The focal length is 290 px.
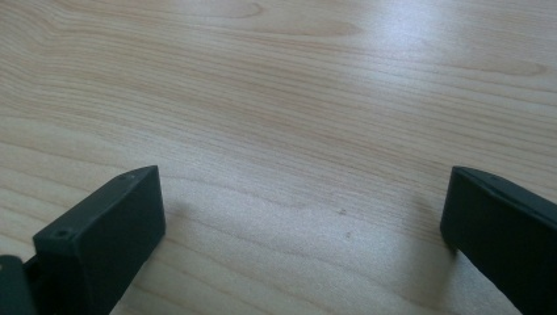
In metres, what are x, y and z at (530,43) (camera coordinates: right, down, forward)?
(0.118, -0.053, 0.134)

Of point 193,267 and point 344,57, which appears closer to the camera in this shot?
point 193,267

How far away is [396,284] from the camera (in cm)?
8.8

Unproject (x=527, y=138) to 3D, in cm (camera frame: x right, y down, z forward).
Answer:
(9.7, -0.7, 11.0)

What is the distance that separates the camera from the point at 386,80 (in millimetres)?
124

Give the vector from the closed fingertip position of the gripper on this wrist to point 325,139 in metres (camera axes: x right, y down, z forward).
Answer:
(0.009, -0.013, -0.001)

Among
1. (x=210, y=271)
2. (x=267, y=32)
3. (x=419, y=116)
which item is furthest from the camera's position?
(x=267, y=32)

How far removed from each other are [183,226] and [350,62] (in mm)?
98

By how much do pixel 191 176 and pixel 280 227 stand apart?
0.038 meters

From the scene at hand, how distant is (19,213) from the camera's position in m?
0.099

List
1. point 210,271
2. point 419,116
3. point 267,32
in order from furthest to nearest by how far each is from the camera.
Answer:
1. point 267,32
2. point 419,116
3. point 210,271

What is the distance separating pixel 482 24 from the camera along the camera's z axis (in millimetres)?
140

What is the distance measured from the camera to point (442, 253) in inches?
3.61

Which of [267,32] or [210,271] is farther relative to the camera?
[267,32]

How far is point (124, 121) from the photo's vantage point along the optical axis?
116mm

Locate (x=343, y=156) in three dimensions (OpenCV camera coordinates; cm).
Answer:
(2.5, 0.0, 10.8)

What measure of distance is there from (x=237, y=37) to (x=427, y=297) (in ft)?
0.426

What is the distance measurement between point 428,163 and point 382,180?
0.019 metres

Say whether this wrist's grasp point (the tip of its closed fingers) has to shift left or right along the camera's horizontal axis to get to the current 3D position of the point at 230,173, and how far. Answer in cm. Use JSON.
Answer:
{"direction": "left", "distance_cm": 2.6}

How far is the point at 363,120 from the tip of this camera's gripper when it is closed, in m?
0.033

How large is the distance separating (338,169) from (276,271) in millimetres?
42

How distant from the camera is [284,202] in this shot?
10.0 centimetres

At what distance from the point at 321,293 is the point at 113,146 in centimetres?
9.3

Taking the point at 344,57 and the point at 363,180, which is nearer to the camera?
the point at 363,180

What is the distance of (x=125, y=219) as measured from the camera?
0.066 metres

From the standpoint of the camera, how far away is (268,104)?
0.390ft

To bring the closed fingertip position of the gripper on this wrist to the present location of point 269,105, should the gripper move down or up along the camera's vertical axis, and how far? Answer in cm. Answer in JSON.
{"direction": "up", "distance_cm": 2.8}
